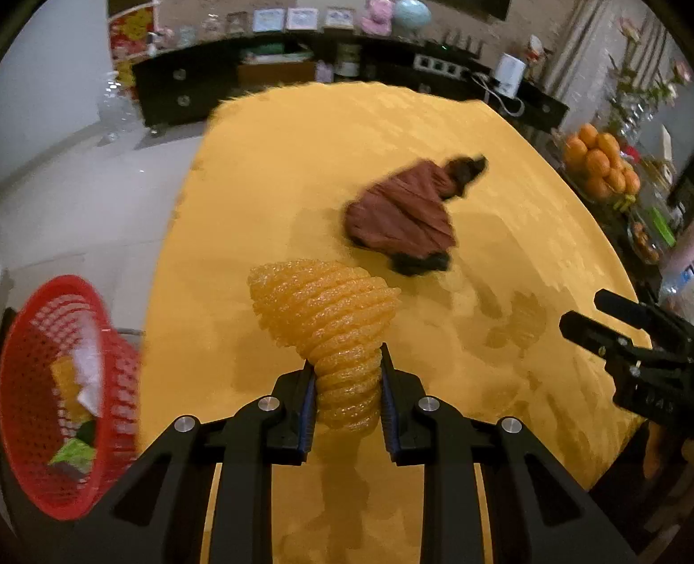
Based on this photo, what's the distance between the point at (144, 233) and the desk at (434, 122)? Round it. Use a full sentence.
Between the point at (144, 233) and the desk at (434, 122), the distance is 83 cm.
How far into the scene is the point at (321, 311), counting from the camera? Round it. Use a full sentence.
The range from the camera to the point at (321, 311) is 10 cm.
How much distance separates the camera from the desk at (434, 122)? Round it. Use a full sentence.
From where the picture was taken, the desk at (434, 122) is about 38 cm away.
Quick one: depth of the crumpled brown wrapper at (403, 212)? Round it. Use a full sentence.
The scene depth at the crumpled brown wrapper at (403, 212) is 17 cm.
